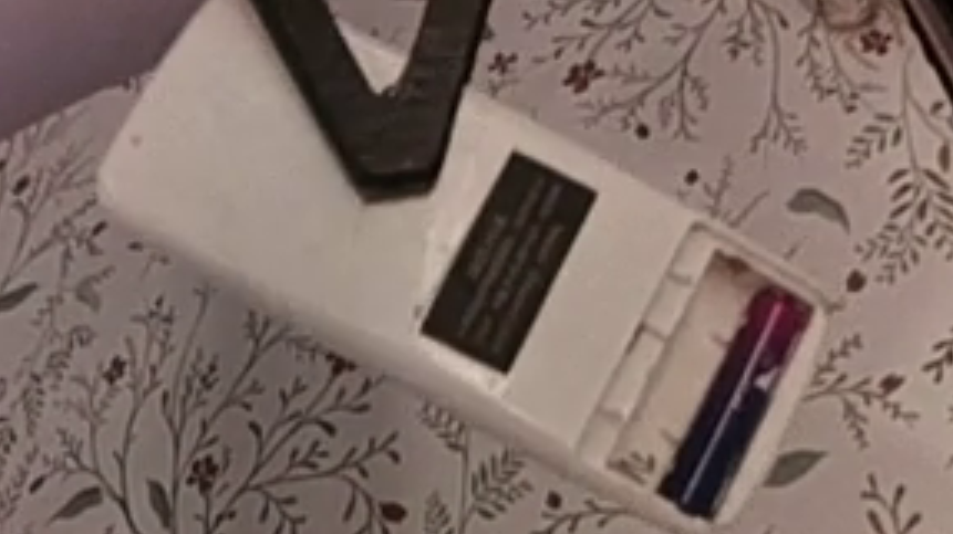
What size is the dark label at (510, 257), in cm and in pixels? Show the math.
Real size ≈ 3.6 cm
Endpoints: (463, 353), (553, 172)
Size in the image = √((553 - 463)² + (353 - 172)²) = 202 px
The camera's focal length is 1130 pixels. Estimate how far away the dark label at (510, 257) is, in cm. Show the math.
Distance = focal length · real size / size in the image = 1130 · 3.6 / 202 = 20.1 cm
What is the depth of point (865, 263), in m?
0.383
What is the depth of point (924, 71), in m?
0.418
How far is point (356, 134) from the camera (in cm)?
18.8
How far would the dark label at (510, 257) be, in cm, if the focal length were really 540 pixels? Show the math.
Distance = focal length · real size / size in the image = 540 · 3.6 / 202 = 9.6 cm
